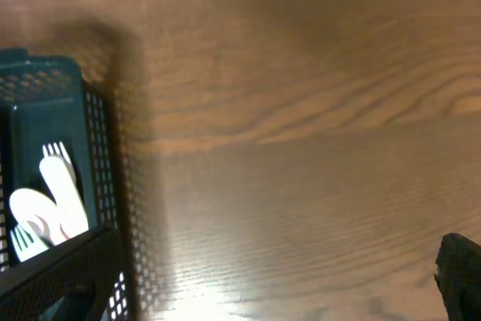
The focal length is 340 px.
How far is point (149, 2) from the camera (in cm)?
37.3
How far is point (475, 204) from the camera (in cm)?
37.0
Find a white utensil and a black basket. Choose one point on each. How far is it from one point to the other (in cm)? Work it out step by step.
White utensil: pixel (29, 246), depth ≈ 31.2 cm
Black basket: pixel (25, 104), depth ≈ 34.7 cm
Difference in the image plane ≈ 13.9 cm
Depth difference = 34.7 - 31.2 = 3.5 cm
Distance = √(difference in the image plane² + depth difference²) = √(13.9² + 3.5²) = 14.3 cm
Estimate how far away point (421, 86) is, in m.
0.380
